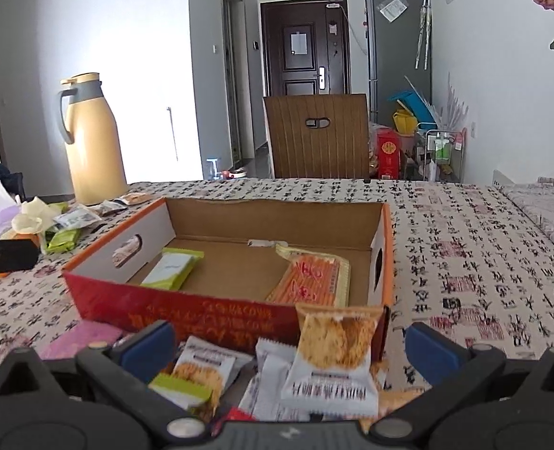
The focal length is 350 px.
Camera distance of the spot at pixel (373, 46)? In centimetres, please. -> 277 centimetres
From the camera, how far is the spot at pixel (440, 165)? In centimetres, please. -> 196 centimetres
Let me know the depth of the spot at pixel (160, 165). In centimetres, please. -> 308 centimetres
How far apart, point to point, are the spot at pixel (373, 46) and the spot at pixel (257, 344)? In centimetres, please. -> 312 centimetres
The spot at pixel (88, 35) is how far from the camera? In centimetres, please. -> 268 centimetres
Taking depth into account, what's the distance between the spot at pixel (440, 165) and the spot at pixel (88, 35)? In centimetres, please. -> 324 centimetres
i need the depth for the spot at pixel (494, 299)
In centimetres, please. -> 34 centimetres
